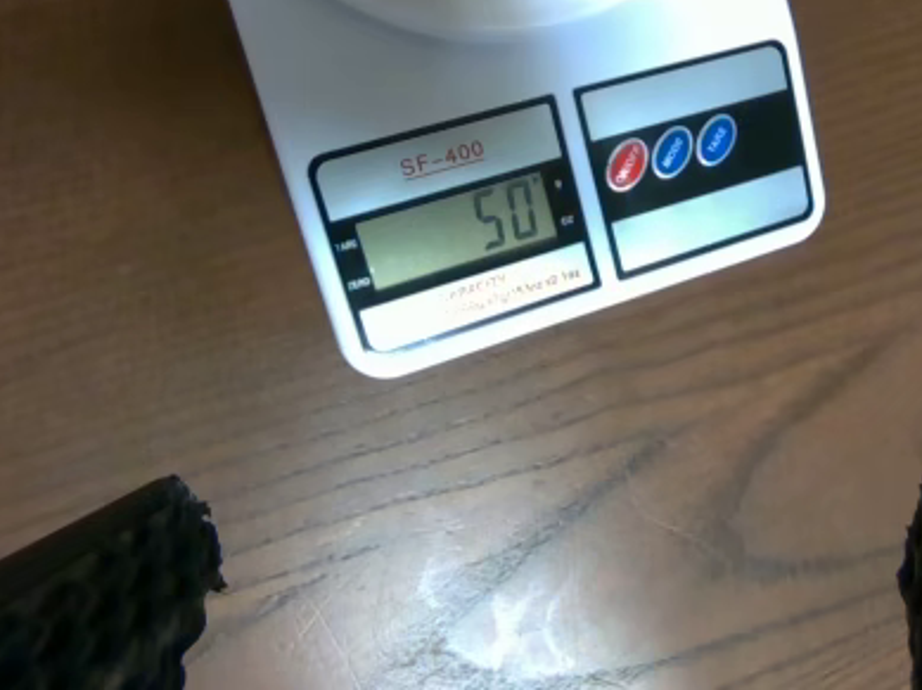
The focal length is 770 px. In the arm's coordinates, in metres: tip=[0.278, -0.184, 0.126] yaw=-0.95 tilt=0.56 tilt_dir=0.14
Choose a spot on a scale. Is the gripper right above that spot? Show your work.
Scale: pixel (551, 167)
Spot straight below the gripper: (434, 394)
Offset right in the image ~ 0.029 m
Offset up in the image ~ 0.064 m
Image right, in the arm's axes = (cos(yaw), sin(yaw)) = (cos(-0.95), sin(-0.95)) = (0.582, -0.813)
Image up, in the arm's axes = (-sin(yaw), cos(yaw)) = (0.813, 0.582)
Move = offset right * image right + offset up * image up = 0.029 * (0.582, -0.813) + 0.064 * (0.813, 0.582) = (0.069, 0.014) m
Target = tip + move = (0.278, -0.184) + (0.069, 0.014) = (0.347, -0.170) m
Distance to move = sqrt(0.069**2 + 0.014**2) = 0.070 m
Lined up (within 0.02 m)? 0.070 >= 0.02, so no
